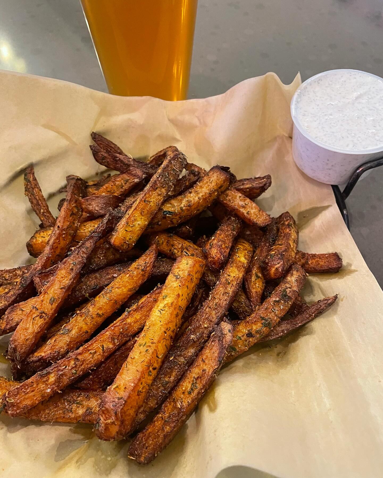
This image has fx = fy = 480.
Q: How wide do my fingers need to spread to hold the crispy golden fry located at <198, 329>? A rough figure will do. Don't use digits.
A: One centimetre.
Q: What's the range from the camera to the charred fry located at <148, 351>? A rough figure will do. Don't use digits.
A: Nineteen centimetres.
